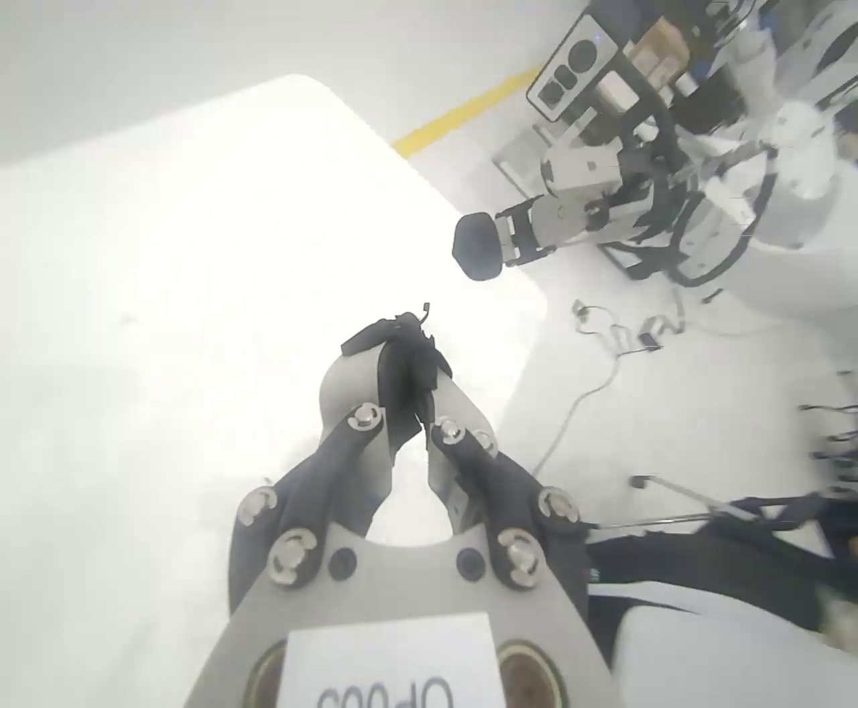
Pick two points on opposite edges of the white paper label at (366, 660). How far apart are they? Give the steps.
Real size ≈ 3.3 cm
Opposite edges: (285, 660), (496, 660)
Size in the image = 496 - 285 = 211 px
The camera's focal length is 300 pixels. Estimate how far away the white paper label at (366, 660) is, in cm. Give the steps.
Distance = focal length * real size / size in the image = 300 * 3.3 / 211 = 4.7 cm
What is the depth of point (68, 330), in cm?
26.8
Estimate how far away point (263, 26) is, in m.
1.41
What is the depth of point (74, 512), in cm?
23.6
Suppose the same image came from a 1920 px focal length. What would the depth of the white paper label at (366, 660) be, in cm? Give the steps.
Distance = focal length * real size / size in the image = 1920 * 3.3 / 211 = 30.0 cm
